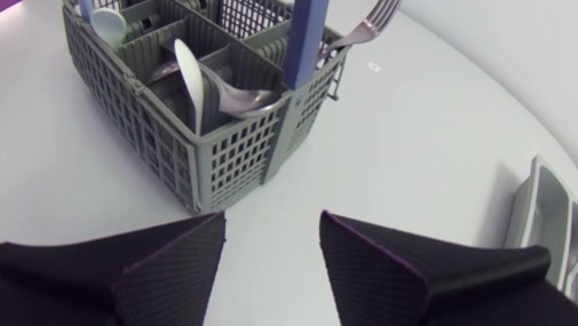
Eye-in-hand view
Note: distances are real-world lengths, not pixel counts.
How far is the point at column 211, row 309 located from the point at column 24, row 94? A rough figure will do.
~33 cm
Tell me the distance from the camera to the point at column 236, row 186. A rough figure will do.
~22 cm
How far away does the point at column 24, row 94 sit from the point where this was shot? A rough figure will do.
~26 cm
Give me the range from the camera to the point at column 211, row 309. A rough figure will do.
~20 cm
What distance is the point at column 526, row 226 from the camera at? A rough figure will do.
~24 cm
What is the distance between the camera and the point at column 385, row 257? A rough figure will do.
~6 cm
